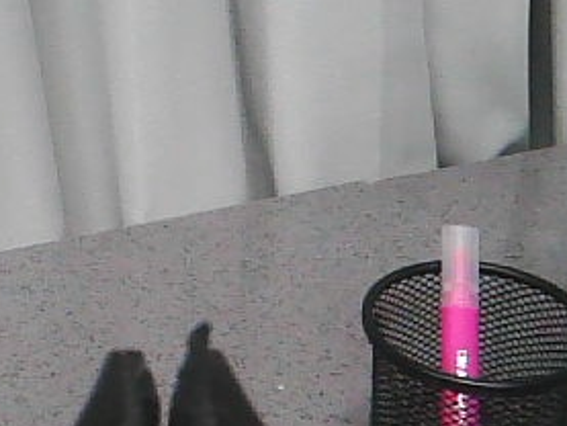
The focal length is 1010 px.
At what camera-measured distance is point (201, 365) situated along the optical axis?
10.9 cm

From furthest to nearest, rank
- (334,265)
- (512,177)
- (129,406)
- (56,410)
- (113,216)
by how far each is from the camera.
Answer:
(512,177) → (113,216) → (334,265) → (56,410) → (129,406)

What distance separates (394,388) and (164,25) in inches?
12.18

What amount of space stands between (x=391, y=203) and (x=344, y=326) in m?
0.157

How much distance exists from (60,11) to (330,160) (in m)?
0.225

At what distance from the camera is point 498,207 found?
0.710 m

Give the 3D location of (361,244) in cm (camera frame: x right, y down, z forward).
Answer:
(4.9, 2.0, 66.2)

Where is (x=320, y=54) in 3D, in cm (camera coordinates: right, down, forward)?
(2.5, -10.8, 68.7)

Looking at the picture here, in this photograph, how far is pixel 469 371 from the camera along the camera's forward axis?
1.390 feet

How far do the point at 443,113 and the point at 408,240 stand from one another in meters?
0.167

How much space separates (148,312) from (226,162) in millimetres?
149

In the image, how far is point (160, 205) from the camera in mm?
685

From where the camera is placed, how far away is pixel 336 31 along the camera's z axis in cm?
68.1

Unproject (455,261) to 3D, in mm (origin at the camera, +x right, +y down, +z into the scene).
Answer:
(69, 19, 423)

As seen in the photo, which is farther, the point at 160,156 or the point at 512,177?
the point at 512,177

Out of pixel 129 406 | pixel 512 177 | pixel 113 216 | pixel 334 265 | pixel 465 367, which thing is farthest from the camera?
pixel 512 177

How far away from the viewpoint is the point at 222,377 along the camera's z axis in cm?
10.5

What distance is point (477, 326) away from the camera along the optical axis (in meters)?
0.428

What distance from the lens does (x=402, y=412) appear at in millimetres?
408

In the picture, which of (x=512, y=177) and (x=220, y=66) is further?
(x=512, y=177)

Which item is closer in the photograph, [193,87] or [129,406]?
[129,406]

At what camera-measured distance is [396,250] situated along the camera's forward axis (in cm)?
65.7

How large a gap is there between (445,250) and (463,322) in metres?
0.029
